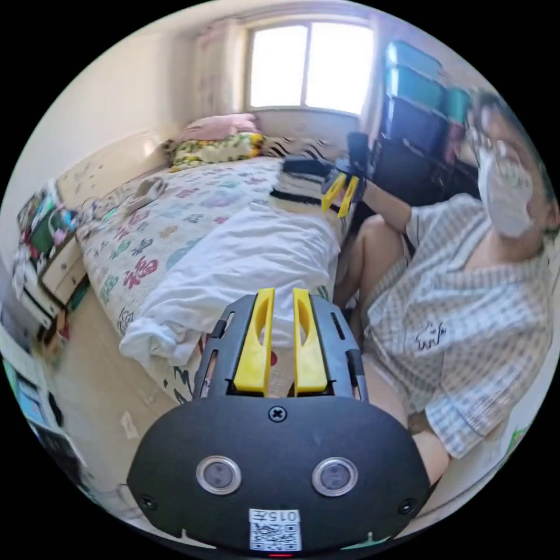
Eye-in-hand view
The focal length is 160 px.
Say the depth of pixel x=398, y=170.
855 millimetres
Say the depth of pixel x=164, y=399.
206 millimetres
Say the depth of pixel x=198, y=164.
1300 millimetres
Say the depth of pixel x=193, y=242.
448 millimetres
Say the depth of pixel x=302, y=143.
1275 millimetres
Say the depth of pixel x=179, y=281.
343 millimetres
